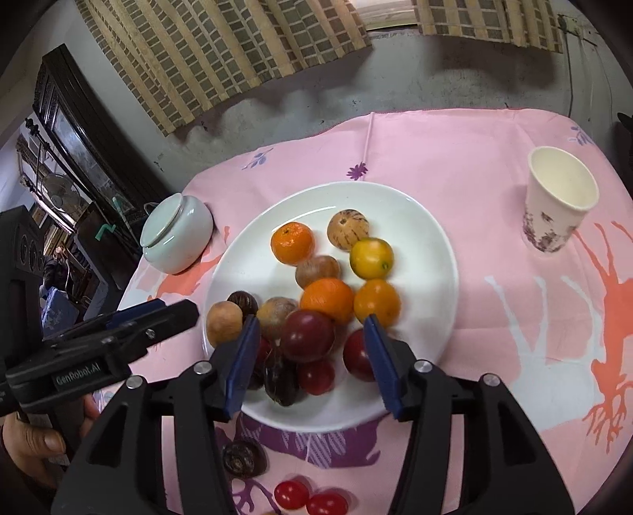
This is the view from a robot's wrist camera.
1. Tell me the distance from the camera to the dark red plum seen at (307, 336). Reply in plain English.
The picture puts the dark red plum seen at (307, 336) at a depth of 15.5 cm.
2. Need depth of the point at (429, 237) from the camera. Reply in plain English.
The picture puts the point at (429, 237) at a depth of 19.9 cm.
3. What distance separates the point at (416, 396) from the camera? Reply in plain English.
From where the picture was taken, the point at (416, 396) is about 6.6 cm away.
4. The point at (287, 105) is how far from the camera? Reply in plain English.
The camera is separated from the point at (287, 105) by 77.1 cm.
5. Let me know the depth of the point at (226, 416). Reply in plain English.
The point at (226, 416) is at a depth of 6.2 cm.
